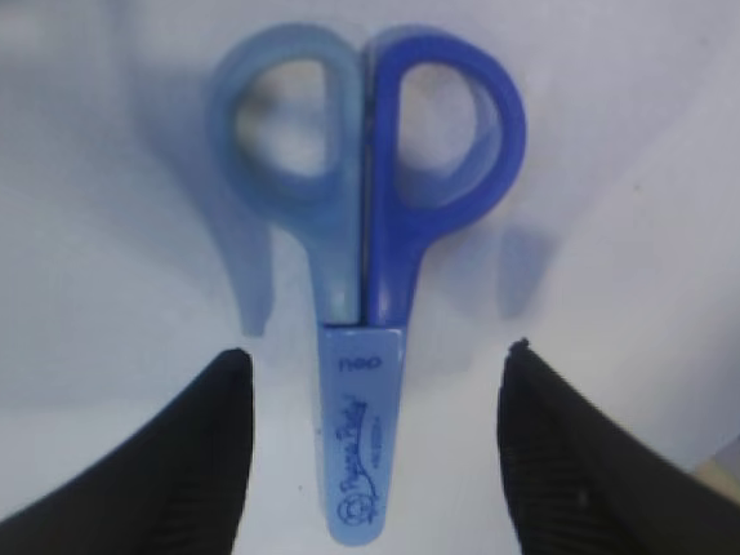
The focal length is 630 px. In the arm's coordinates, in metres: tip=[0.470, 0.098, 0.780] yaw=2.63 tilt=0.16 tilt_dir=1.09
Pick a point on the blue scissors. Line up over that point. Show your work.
Blue scissors: at (368, 261)
Going straight down, the gripper lands at: (377, 373)
Gap right in the picture ≈ -0.001 m
Gap up in the picture ≈ 0.025 m
Picture right, in the arm's axes = (cos(yaw), sin(yaw)) = (cos(2.63), sin(2.63)) = (-0.872, 0.490)
Picture up, in the arm's axes = (-sin(yaw), cos(yaw)) = (-0.490, -0.872)
Move = gap right × picture right + gap up × picture up = -0.001 × (-0.872, 0.490) + 0.025 × (-0.490, -0.872) = (-0.011, -0.022) m
Target = tip + move = (0.470, 0.098) + (-0.011, -0.022) = (0.459, 0.076) m
Length of the move = √((-0.011)² + (-0.022)²) = 0.025 m
Lined up before moving (within 0.02 m)? 0.025 ≥ 0.02, so no
